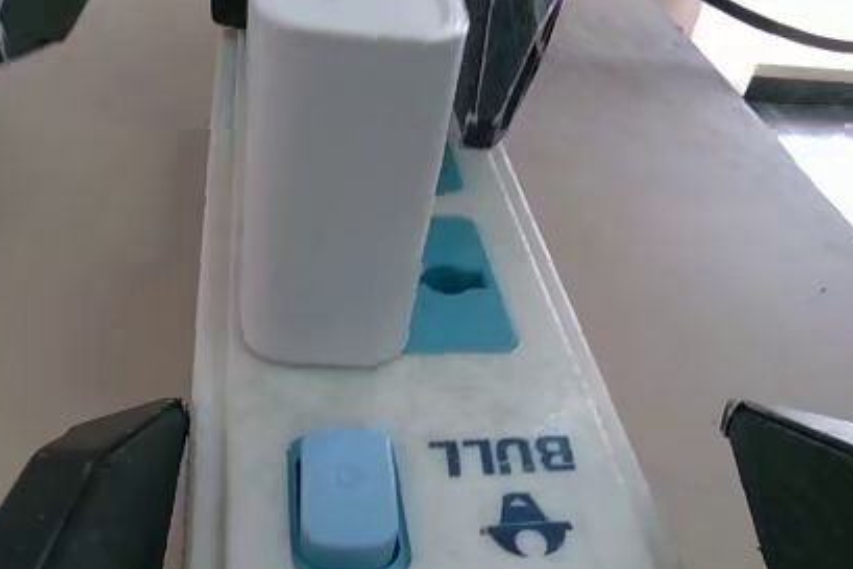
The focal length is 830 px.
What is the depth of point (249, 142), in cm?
9.4
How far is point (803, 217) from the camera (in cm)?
21.6
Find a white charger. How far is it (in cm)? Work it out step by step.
Location: (343, 132)
Edge pixels: (243, 133), (443, 146)
Apparent span = √((443 - 243)² + (146 - 133)²) = 200 px
Actual span ≈ 2.3 cm
Depth = focal length · actual span / apparent span = 830 · 2.3 / 200 = 9.5 cm
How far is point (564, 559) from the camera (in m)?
0.09
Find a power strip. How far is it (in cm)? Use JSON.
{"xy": [543, 549], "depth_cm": 9.4}
